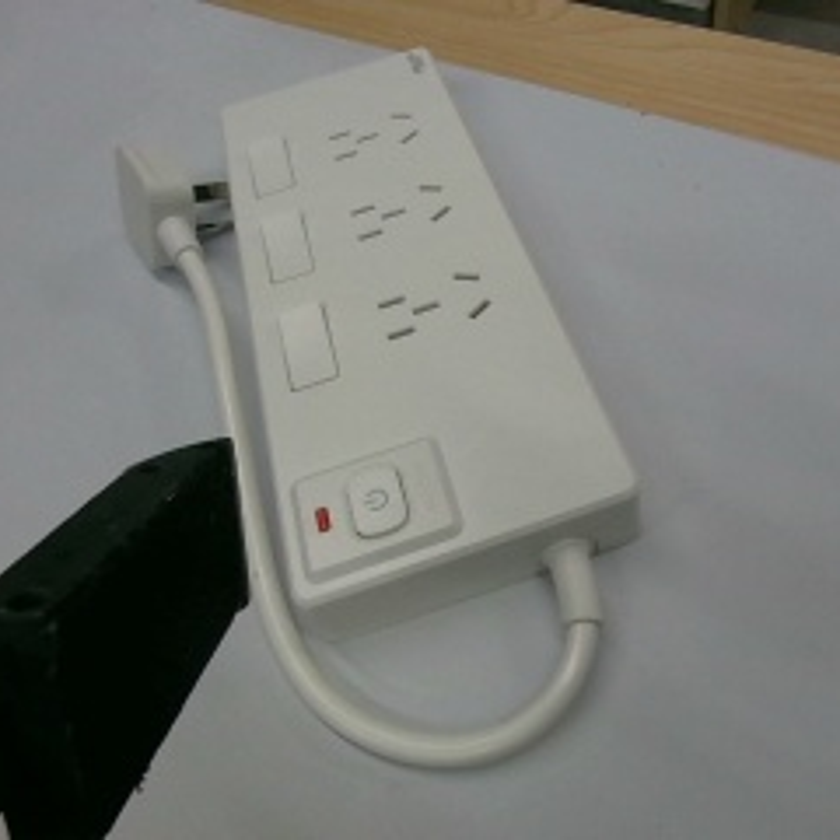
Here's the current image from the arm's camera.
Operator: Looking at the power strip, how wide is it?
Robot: 8.4 cm
